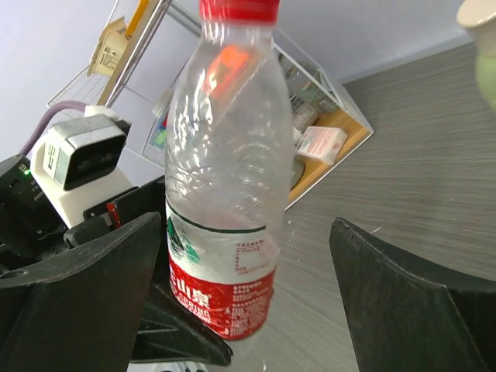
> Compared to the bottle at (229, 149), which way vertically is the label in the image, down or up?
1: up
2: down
2
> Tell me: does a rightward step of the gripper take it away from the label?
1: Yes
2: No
1
